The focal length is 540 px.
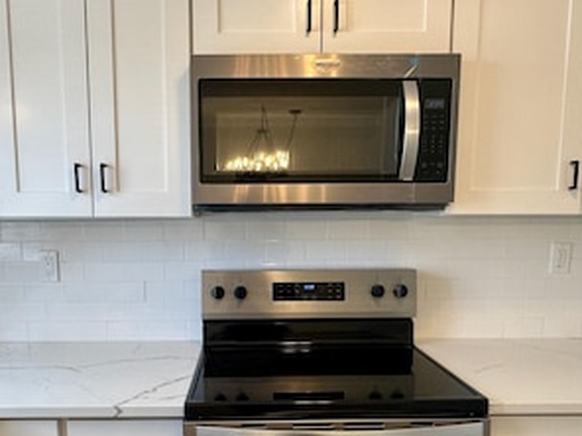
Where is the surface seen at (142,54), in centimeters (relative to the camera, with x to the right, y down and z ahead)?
(-47, -50, 170)

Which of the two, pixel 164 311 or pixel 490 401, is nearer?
pixel 490 401

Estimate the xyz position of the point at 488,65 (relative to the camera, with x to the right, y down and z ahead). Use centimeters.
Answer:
(60, -46, 181)

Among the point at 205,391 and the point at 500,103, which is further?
the point at 500,103

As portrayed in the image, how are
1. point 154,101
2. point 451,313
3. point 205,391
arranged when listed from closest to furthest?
point 205,391, point 154,101, point 451,313

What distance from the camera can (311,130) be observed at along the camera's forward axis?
1.67 meters

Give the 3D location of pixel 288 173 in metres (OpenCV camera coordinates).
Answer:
(-0.02, -0.12, 1.66)

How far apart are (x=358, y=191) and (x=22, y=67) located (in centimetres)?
111

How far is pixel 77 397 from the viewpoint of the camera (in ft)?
4.52

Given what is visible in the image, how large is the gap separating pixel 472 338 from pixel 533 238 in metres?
0.44

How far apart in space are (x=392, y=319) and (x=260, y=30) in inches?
43.0

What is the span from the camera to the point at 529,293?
84.6 inches

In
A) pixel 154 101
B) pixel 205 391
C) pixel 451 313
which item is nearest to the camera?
pixel 205 391

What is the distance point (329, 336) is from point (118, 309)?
2.65ft

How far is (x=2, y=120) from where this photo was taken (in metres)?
1.68

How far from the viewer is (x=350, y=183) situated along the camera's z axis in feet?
5.48

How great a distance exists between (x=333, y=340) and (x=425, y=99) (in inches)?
34.4

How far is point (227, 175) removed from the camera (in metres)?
1.64

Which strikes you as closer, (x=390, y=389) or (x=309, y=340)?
(x=390, y=389)

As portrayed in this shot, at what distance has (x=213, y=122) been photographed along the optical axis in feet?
5.37

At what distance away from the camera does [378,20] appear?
5.78 ft

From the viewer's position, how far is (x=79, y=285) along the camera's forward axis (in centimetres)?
199

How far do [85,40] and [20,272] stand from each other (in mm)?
899
